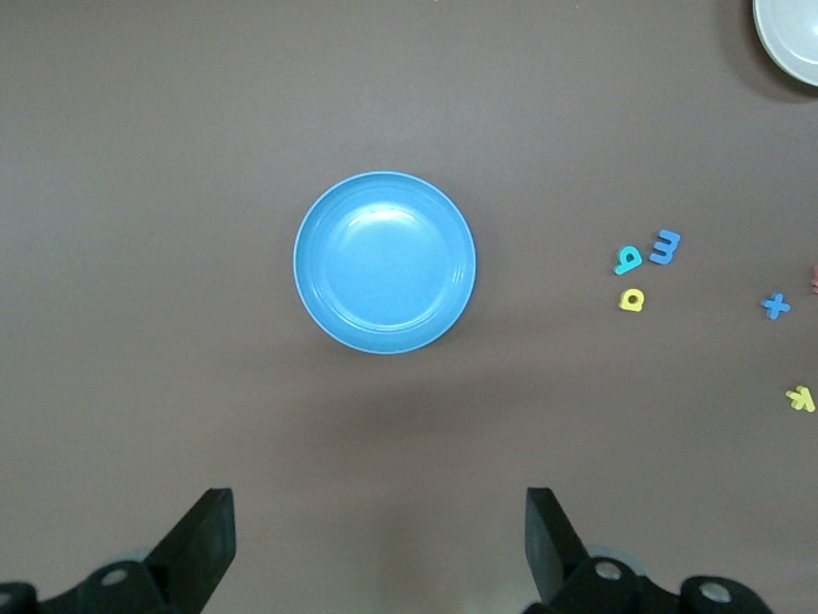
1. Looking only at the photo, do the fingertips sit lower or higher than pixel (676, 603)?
higher
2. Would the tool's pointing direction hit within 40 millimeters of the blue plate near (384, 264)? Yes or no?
no
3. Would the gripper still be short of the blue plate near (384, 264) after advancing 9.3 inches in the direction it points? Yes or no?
yes
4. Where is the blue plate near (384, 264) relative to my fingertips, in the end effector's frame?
left by 22 millimeters / up by 82 millimeters / forward by 394 millimeters
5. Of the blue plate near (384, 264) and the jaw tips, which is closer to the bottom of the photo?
the jaw tips
